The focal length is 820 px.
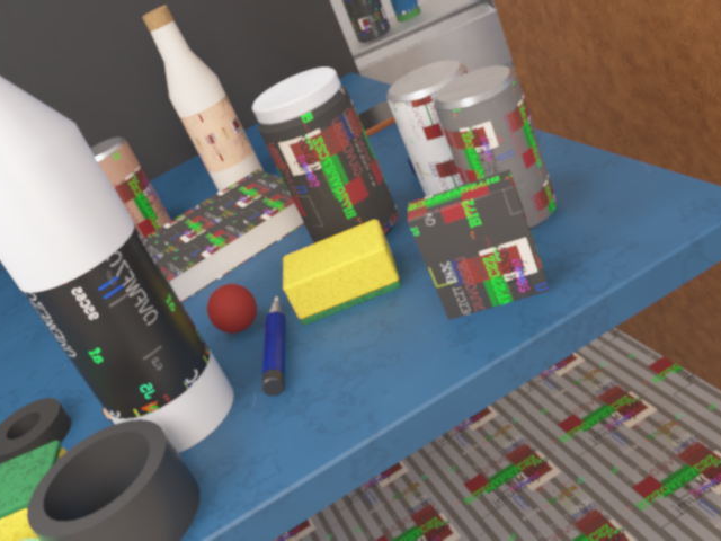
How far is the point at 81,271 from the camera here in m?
0.520

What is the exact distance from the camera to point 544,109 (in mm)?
1369

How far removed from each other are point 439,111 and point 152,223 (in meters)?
0.462

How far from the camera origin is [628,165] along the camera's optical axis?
691mm

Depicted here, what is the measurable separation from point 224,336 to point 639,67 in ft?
2.262

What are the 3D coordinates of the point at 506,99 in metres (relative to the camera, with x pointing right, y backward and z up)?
(0.107, -0.611, 0.126)

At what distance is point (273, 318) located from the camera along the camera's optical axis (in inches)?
26.37

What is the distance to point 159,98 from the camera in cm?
116.4

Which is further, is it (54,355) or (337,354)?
(54,355)

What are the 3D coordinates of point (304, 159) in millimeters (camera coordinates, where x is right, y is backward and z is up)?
(-48, -698, 95)

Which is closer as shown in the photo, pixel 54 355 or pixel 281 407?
pixel 281 407

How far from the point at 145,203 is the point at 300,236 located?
0.237 metres

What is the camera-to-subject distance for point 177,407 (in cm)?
57.8

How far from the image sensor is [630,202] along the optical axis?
0.641 meters

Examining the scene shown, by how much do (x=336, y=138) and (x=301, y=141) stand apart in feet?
0.098

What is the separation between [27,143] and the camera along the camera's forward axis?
0.490 metres

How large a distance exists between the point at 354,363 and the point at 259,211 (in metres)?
0.299

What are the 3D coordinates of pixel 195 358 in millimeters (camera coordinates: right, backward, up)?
(-119, -587, -64)

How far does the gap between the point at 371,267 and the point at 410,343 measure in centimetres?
8.5

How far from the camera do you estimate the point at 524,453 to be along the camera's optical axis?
4.546 ft
